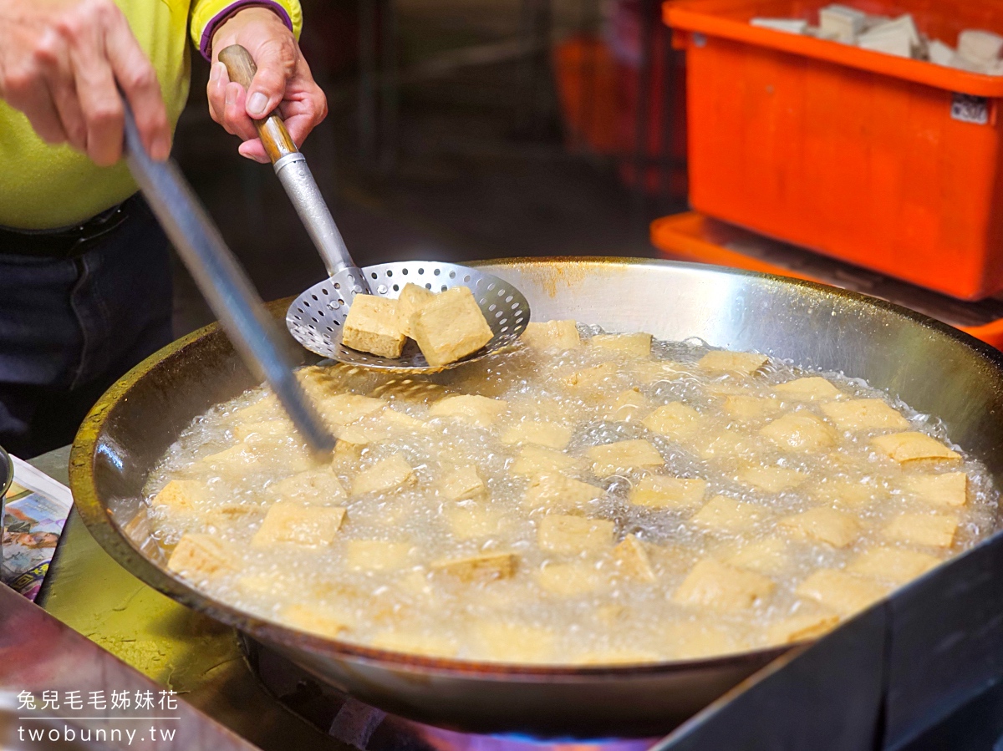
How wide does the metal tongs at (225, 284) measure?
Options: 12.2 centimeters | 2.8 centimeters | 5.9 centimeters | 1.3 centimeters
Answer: 2.8 centimeters
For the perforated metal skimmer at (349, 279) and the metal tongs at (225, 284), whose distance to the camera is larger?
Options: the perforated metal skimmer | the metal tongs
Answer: the perforated metal skimmer
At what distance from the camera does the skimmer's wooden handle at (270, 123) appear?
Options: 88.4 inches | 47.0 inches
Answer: 47.0 inches
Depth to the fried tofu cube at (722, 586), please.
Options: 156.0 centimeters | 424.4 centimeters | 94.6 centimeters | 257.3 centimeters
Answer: 94.6 centimeters
